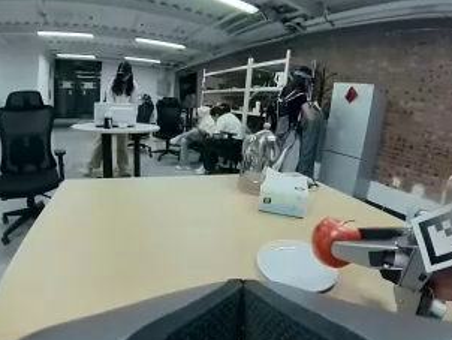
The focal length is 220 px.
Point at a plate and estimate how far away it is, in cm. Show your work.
Pixel: (289, 264)
Endpoints: (257, 253), (337, 274)
Size in pixels = sqrt((337 - 257)**2 + (274 - 253)**2) = 83 px
Actual size ~ 15.0 cm
Depth = focal length * actual size / size in pixels = 220 * 15.0 / 83 = 39.8 cm
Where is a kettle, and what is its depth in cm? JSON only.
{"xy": [259, 149], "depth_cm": 74.5}
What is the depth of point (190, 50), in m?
4.90
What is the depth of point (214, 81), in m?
4.83
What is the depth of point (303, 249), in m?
0.44
